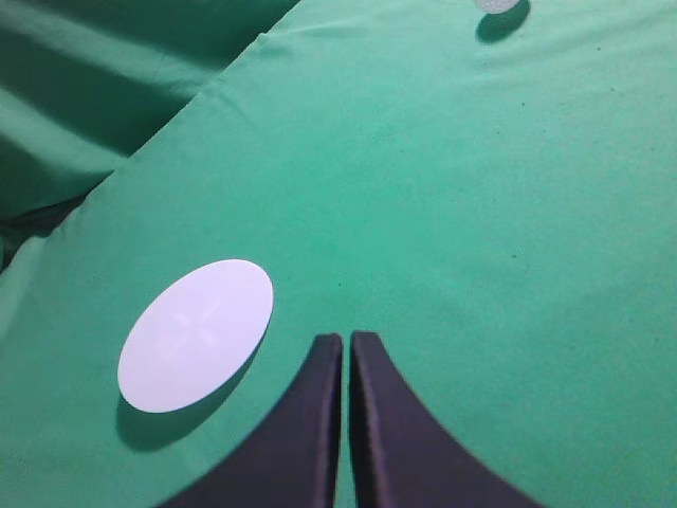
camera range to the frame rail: can't see any frame rail
